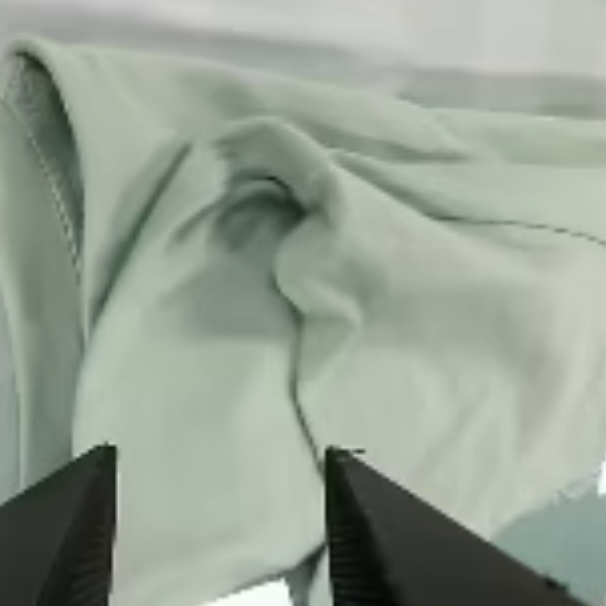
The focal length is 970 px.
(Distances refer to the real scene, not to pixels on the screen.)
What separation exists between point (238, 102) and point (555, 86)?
15.8 centimetres

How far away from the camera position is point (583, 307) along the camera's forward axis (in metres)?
0.430

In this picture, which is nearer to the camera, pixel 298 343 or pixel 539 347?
pixel 298 343

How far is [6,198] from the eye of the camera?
0.765ft

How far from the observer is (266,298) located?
11.84 inches

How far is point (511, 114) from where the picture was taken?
366mm

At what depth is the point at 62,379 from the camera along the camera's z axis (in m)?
0.255

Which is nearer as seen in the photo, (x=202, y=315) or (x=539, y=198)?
(x=202, y=315)

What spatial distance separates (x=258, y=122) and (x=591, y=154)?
0.183 meters

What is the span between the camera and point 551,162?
391 millimetres

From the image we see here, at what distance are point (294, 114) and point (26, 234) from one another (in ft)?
0.311

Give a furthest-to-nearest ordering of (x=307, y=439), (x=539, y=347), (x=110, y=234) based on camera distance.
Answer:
(x=539, y=347) > (x=307, y=439) > (x=110, y=234)

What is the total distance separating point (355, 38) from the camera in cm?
30.3

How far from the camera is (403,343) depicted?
35.1 centimetres

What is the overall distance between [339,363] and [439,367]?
55 mm

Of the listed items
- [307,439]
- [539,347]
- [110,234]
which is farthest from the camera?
[539,347]

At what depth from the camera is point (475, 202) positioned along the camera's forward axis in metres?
0.362

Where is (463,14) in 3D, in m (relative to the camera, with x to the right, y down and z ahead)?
(0.054, -0.098, 0.335)

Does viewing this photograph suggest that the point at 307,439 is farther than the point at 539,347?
No

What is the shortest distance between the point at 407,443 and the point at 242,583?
8.5 cm

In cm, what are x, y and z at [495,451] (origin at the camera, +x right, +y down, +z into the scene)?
(8.0, 6.2, 40.6)

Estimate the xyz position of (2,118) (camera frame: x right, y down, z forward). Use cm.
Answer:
(-7.2, -4.4, 22.8)

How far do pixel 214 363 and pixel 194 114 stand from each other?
2.93 inches
